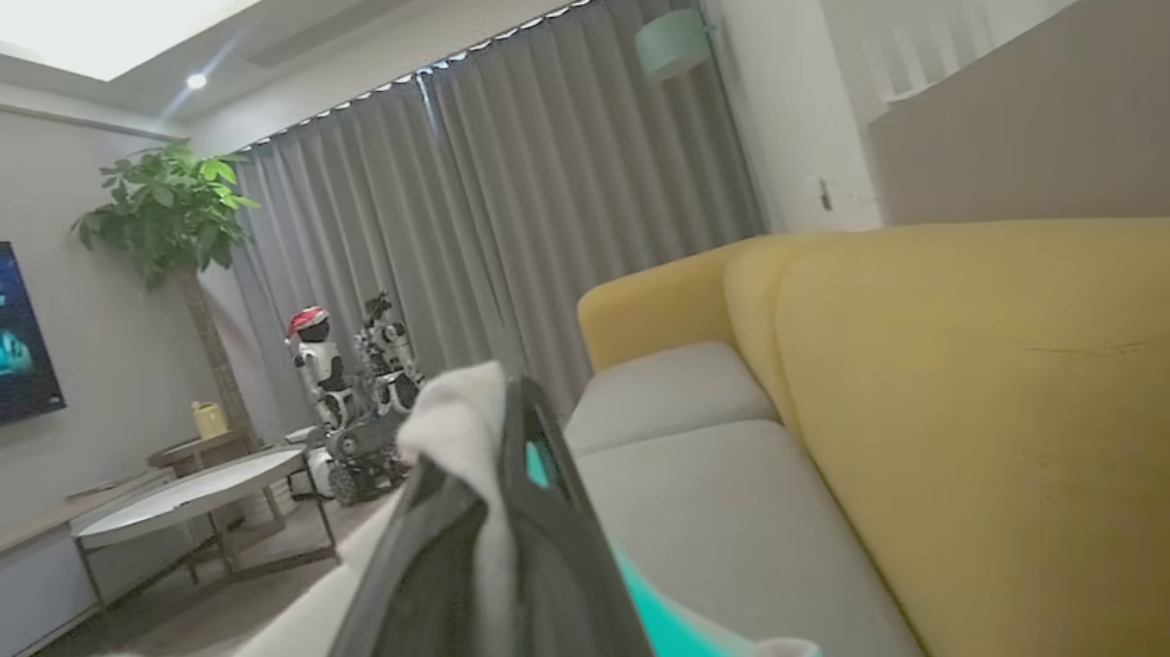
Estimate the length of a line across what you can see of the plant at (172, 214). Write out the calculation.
Real size ≈ 72.1 cm
Opposite edges: (104, 182), (235, 245)
Size in pixels = √((235 − 104)² + (245 − 182)²) = 145 px
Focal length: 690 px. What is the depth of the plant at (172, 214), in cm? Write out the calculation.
Depth = focal length × real size ÷ size in pixels = 690 × 72.1 ÷ 145 = 343.1 cm
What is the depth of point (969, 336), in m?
0.491
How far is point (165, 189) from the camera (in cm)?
339.0
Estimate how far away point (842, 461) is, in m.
0.952
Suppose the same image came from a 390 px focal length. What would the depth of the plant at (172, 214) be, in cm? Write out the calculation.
Depth = focal length × real size ÷ size in pixels = 390 × 72.1 ÷ 145 = 193.9 cm
